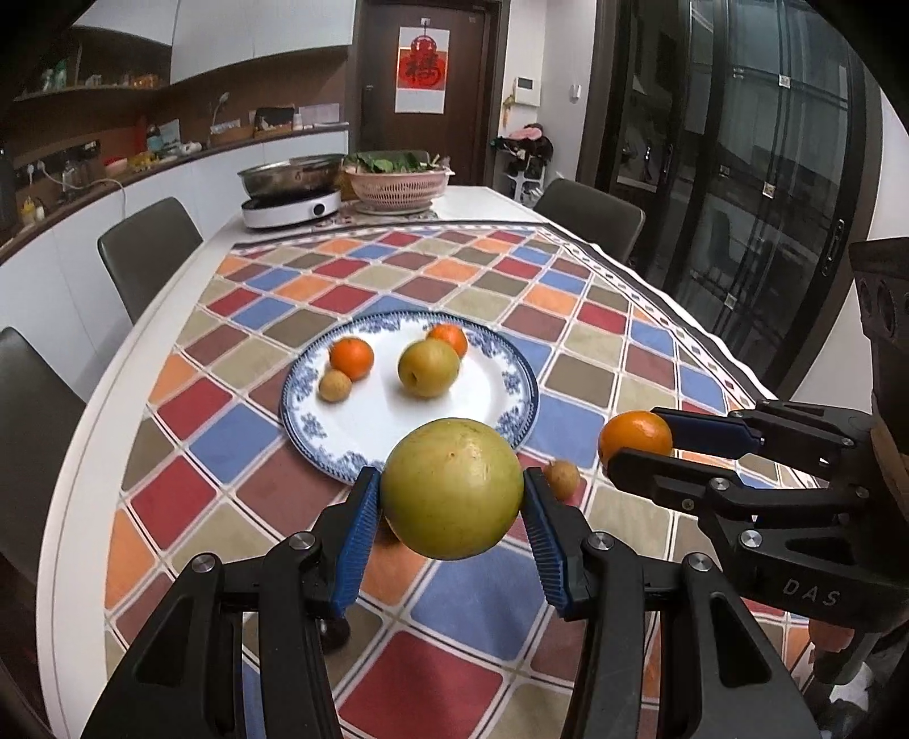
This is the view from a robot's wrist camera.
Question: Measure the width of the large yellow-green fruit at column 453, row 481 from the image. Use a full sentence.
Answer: The large yellow-green fruit at column 453, row 481 has a width of 1.8in.

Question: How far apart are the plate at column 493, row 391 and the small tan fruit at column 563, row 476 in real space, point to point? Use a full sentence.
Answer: The vector from the plate at column 493, row 391 to the small tan fruit at column 563, row 476 has a length of 4.2in.

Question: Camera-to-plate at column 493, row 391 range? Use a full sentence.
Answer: Relative to the camera, the plate at column 493, row 391 sits at a depth of 11.9in.

